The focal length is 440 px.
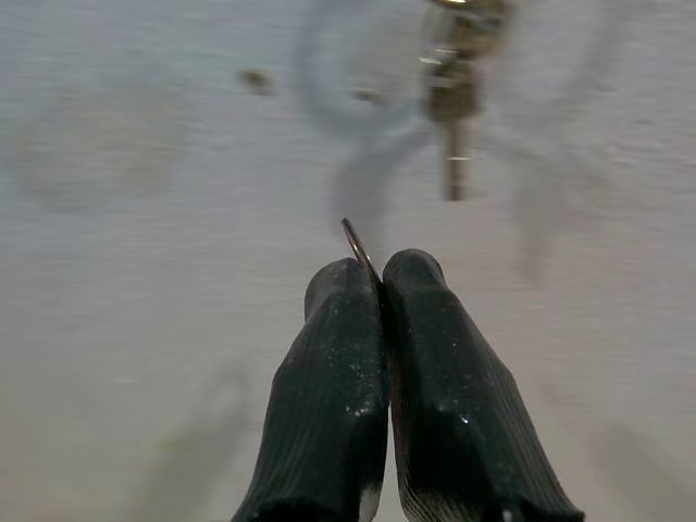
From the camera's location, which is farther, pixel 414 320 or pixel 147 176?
pixel 147 176

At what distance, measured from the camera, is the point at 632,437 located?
0.652ft

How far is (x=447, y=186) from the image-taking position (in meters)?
0.138

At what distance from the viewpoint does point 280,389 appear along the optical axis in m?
0.062

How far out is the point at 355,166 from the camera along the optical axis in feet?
0.462

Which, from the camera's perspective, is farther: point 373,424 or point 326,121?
point 326,121

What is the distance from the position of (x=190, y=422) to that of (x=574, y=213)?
20.5 cm

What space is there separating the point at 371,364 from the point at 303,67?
0.306 ft

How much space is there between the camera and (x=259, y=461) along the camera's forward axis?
56 millimetres

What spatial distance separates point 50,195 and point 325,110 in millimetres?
105

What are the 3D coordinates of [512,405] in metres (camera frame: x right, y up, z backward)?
(0.023, -0.022, -0.061)

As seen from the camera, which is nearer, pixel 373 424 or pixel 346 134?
pixel 373 424

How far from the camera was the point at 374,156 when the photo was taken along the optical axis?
5.40 inches

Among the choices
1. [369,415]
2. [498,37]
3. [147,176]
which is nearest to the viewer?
[369,415]

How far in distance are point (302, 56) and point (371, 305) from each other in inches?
3.18

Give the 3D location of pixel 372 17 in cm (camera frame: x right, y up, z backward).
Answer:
(0.7, 6.0, -11.4)

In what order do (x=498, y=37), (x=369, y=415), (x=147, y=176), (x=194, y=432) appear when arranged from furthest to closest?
(x=194, y=432), (x=147, y=176), (x=498, y=37), (x=369, y=415)

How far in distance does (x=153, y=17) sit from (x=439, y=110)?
8.2cm

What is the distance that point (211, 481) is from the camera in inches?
10.35

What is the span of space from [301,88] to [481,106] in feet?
0.168

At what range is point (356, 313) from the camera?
7.2 centimetres

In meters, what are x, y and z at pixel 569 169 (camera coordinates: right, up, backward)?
(0.068, 0.025, -0.135)

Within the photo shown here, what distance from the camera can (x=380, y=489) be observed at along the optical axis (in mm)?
67
